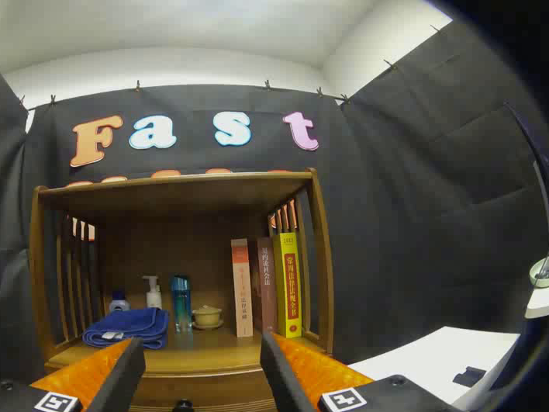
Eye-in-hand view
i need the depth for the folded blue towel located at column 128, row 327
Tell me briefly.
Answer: Roughly 0.445 metres.
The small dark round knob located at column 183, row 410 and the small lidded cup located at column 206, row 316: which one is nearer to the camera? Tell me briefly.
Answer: The small dark round knob.
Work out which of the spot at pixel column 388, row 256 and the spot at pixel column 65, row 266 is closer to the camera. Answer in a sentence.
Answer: The spot at pixel column 65, row 266 is nearer.
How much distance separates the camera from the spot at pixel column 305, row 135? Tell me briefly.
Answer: Approximately 1.556 metres.
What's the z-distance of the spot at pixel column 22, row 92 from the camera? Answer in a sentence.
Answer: The depth is 1.103 metres.
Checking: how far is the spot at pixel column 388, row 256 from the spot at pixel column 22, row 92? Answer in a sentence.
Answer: That's roughly 3.035 metres.
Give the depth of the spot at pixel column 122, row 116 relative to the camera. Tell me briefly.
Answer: Approximately 1.247 metres.
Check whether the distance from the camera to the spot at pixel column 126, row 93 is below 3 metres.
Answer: Yes.
